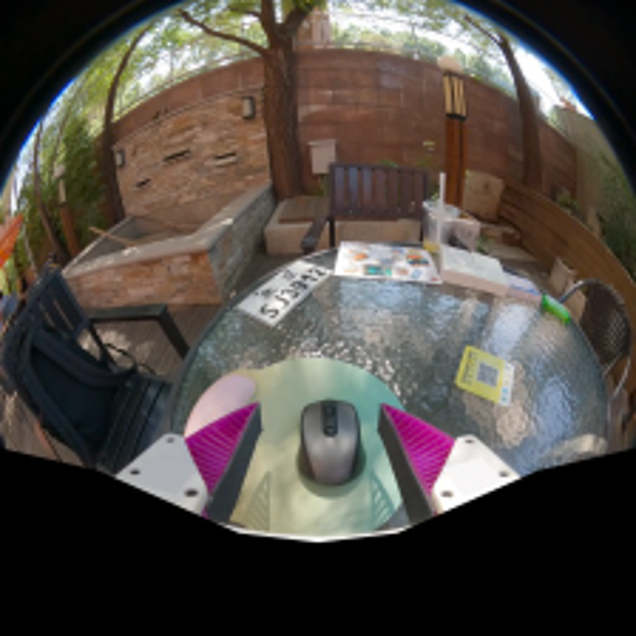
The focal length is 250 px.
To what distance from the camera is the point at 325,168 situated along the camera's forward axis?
2673 mm

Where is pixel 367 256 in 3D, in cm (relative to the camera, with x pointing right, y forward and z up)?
(10.6, 51.8, 13.0)

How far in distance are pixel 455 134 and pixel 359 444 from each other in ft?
7.60

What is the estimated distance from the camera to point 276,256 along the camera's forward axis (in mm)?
2113

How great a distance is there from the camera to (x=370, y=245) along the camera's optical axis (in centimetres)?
56.3

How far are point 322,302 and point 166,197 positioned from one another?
3633 millimetres

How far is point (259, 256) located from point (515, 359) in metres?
2.12

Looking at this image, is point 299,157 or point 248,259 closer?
point 248,259

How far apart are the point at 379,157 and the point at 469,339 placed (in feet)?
10.34

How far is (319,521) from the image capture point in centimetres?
16.5

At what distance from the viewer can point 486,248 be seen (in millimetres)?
2194

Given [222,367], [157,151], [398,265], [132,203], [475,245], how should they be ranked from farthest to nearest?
[132,203], [157,151], [475,245], [398,265], [222,367]

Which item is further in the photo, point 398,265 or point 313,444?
point 398,265

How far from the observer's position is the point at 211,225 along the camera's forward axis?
1639 millimetres

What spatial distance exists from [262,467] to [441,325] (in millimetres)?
316

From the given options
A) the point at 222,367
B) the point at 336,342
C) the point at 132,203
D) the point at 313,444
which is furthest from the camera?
the point at 132,203

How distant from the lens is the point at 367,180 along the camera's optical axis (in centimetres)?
101.2

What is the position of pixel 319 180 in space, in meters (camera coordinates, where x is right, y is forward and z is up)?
(0.014, 2.817, 1.735)

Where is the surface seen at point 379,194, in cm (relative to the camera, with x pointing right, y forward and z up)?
(28.5, 104.4, 57.6)

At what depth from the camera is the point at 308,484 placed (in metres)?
0.19

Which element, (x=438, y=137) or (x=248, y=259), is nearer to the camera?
(x=248, y=259)

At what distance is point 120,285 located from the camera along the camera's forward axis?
1.58 metres

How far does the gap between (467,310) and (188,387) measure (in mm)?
446
